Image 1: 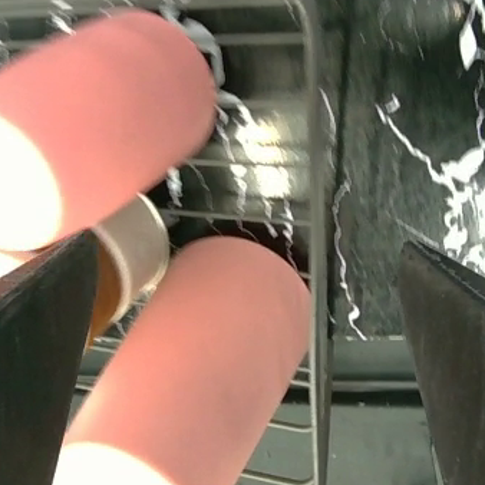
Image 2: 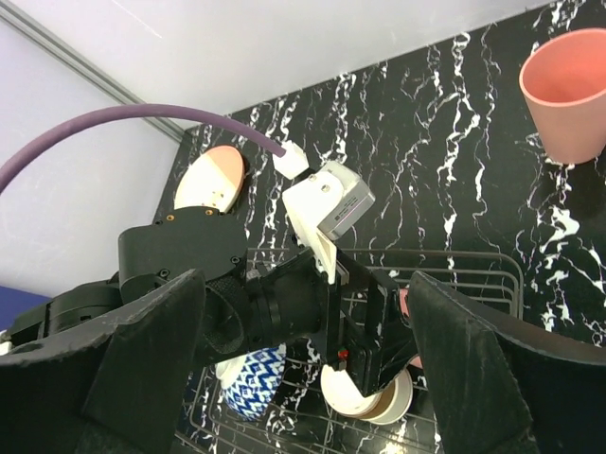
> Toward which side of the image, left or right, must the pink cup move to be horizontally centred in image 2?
left
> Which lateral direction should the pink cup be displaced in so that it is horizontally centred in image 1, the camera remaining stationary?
right
